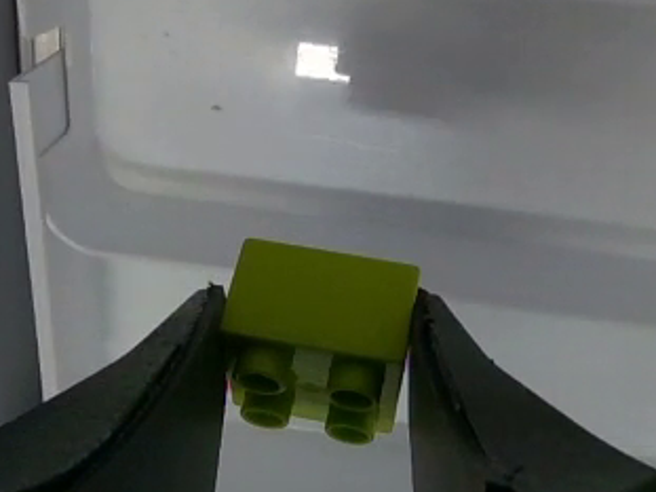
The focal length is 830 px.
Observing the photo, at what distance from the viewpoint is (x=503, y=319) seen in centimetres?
25.5

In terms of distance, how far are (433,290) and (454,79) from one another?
0.063 m

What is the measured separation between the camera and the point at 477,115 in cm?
22.4

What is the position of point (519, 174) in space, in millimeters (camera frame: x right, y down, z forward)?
(54, -20, 230)

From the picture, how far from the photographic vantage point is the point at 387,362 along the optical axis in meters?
0.132

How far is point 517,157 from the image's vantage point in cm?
22.8

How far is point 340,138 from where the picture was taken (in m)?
0.233

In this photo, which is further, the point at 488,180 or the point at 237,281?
the point at 488,180

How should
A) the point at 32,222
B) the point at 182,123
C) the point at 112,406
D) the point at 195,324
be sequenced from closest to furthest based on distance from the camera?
the point at 112,406
the point at 195,324
the point at 32,222
the point at 182,123

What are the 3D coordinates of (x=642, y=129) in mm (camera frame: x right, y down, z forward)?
(85, -31, 218)

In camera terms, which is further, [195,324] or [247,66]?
[247,66]

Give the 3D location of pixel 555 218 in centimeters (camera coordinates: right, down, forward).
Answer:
(6.5, -0.8, 23.5)

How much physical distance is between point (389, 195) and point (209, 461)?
12.7 cm

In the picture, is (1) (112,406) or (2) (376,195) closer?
(1) (112,406)

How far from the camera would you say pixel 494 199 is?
0.770 ft

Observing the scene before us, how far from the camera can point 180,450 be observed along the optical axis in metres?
0.104

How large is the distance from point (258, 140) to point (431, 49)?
0.184 ft

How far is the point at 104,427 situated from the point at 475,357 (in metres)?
0.048

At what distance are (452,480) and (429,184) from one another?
0.525 feet

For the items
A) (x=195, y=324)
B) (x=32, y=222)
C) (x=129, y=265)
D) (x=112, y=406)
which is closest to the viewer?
(x=112, y=406)

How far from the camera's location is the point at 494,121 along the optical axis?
0.224m

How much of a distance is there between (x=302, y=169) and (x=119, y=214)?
2.19 inches

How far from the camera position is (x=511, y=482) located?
0.220 ft
